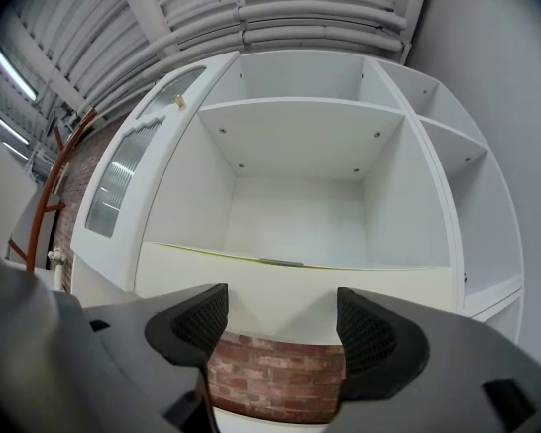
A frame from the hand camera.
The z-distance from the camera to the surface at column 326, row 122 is 233 millimetres.
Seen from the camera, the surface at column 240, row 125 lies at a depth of 265 millimetres.
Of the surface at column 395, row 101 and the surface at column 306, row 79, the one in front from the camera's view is the surface at column 395, row 101.
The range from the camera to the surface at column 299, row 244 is 368 millimetres.
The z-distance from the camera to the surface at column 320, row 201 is 391 millimetres.
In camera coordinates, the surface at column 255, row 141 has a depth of 303 millimetres.
